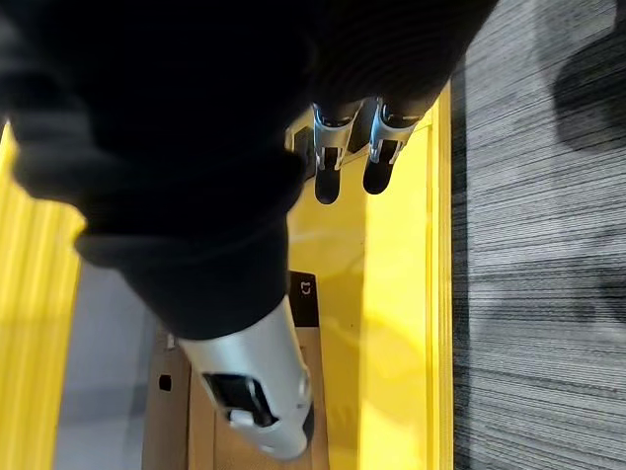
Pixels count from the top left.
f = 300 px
Tell me if pixel (233,360) is nearer to the camera than 2 in.
no
Give me the range from the camera to pixel (424,90). Give it in inches. A rough figure will do.
3 in
Which is the far one, pixel (619,168) or pixel (432,15)?
pixel (619,168)
